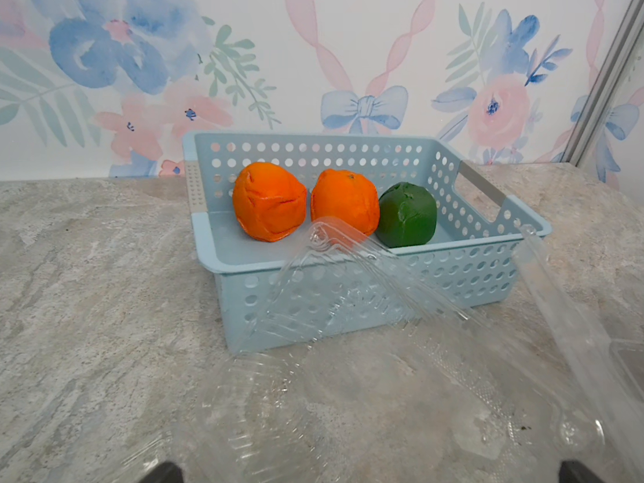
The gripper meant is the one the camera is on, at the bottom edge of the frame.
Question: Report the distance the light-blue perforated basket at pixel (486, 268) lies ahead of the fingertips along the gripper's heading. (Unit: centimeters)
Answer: Roughly 24.3 centimeters

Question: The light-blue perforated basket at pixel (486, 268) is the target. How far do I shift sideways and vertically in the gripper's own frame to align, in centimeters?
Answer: Right by 10.1 centimeters / down by 8.0 centimeters

